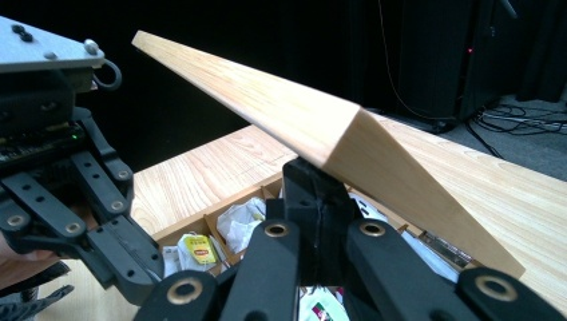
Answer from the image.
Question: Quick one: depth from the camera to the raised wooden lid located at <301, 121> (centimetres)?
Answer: 6.3 centimetres.

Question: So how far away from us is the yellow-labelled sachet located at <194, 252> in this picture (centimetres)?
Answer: 27.3 centimetres.

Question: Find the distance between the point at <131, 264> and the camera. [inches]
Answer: 4.9 inches.

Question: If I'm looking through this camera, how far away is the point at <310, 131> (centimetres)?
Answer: 6.0 centimetres.

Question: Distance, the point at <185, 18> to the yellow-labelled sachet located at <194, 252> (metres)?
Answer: 0.963 metres.

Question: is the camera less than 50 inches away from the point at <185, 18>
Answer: Yes.

